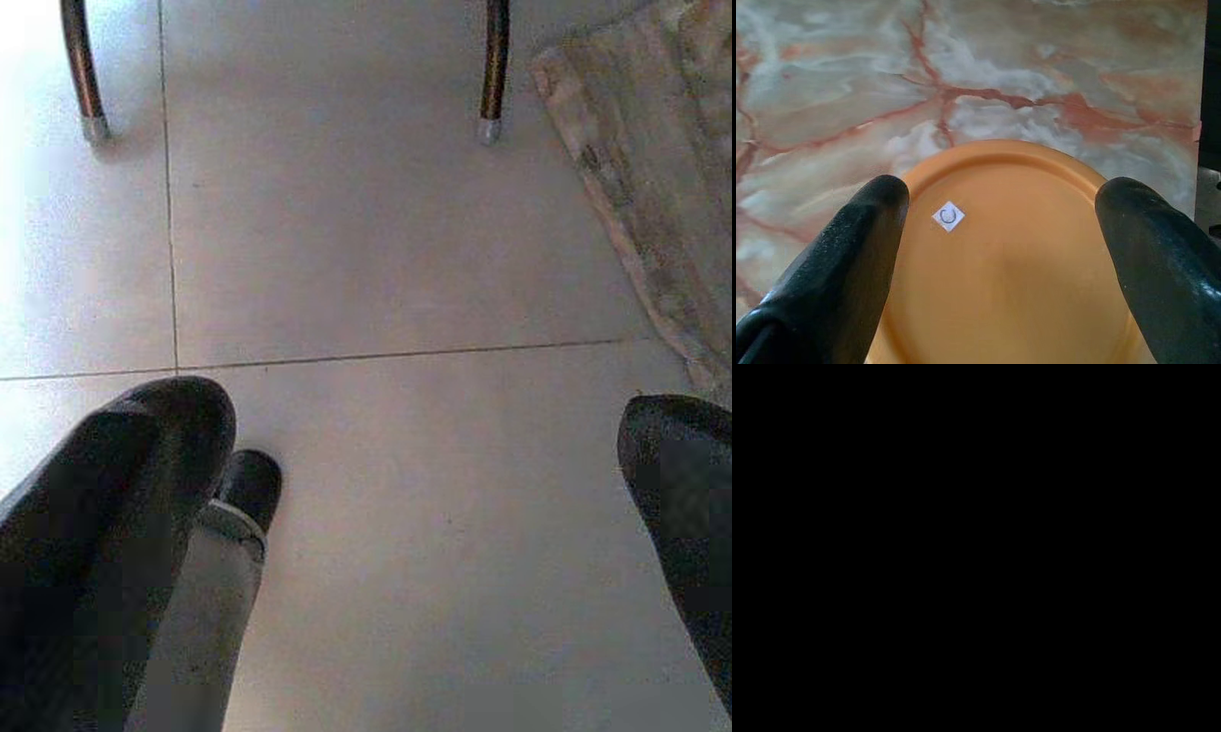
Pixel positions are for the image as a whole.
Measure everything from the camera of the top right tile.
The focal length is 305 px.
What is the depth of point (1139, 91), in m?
0.28
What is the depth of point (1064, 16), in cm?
33.9
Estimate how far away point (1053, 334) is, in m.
0.13
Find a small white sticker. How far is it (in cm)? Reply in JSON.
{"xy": [948, 217], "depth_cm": 14.6}
